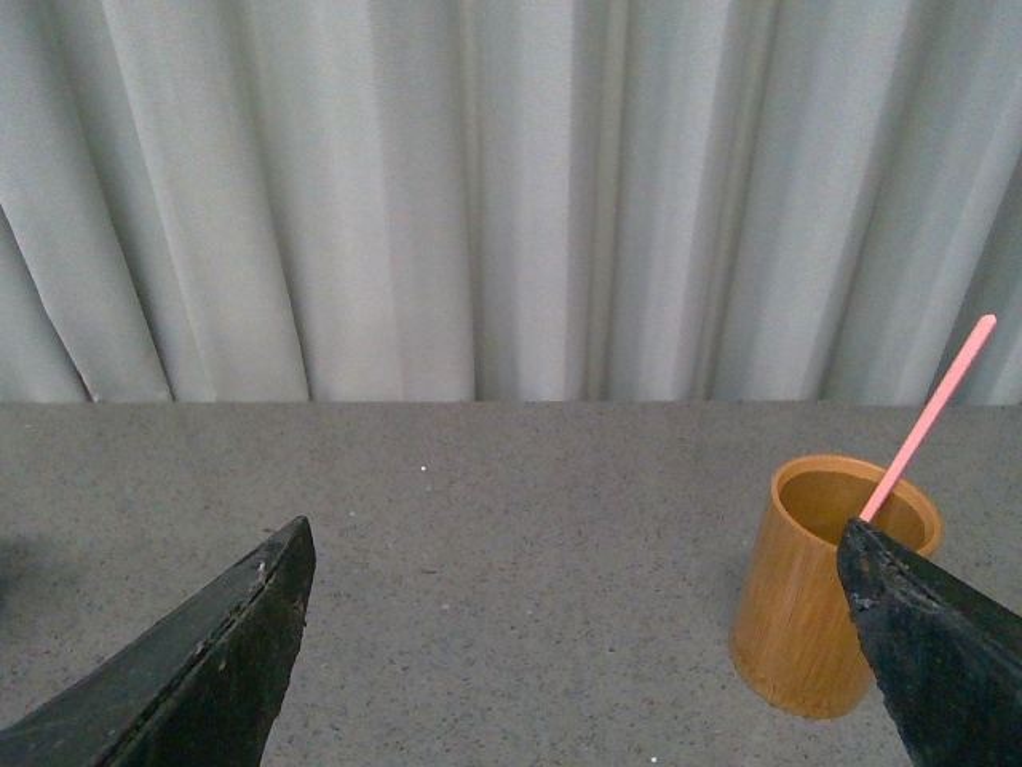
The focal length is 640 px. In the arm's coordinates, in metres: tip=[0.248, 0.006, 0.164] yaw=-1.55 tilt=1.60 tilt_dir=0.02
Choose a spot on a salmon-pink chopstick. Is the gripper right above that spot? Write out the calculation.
Salmon-pink chopstick: at (931, 417)
Going straight down, the gripper lands: below the image
Gap right in the image ≈ 0.207 m
Gap up in the image ≈ 0.208 m
Image right, in the arm's axes = (cos(yaw), sin(yaw)) = (cos(-1.55), sin(-1.55)) = (0.021, -1.000)
Image up, in the arm's axes = (-sin(yaw), cos(yaw)) = (1.000, 0.021)
Move = gap right × image right + gap up × image up = 0.207 × (0.021, -1.000) + 0.208 × (1.000, 0.021) = (0.212, -0.203) m
New position = tip + move = (0.248, 0.006) + (0.212, -0.203) = (0.460, -0.197) m
Length of the move = √(0.212² + (-0.203)²) = 0.294 m
Lined up (within 0.02 m)? 0.294 ≥ 0.02, so no
